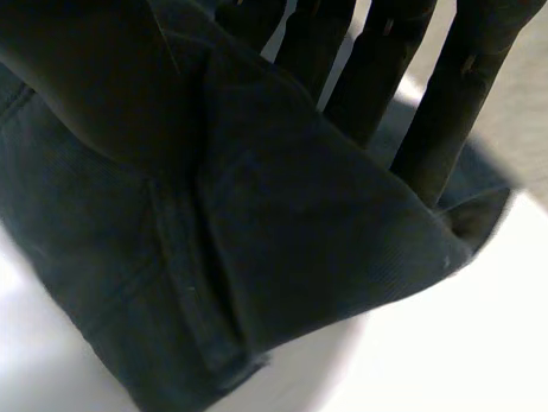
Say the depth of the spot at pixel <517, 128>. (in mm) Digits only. 626
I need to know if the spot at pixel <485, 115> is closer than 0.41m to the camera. No
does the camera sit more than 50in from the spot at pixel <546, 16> No
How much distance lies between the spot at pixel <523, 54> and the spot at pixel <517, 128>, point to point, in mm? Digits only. 97
